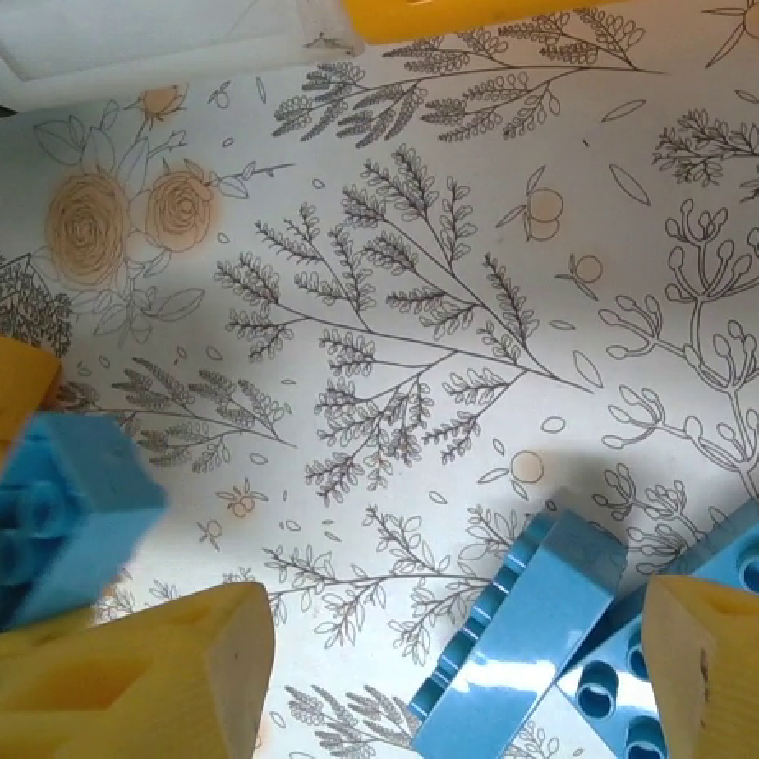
Hauling the blue lego near (746, 554) over to the studded blue brick near (552, 587), which side of the blue lego near (746, 554) is the leading side, left or right?
Left
Would it be false to say the studded blue brick near (552, 587) is to the right of the blue lego near (746, 554) from the camera's view?
Yes
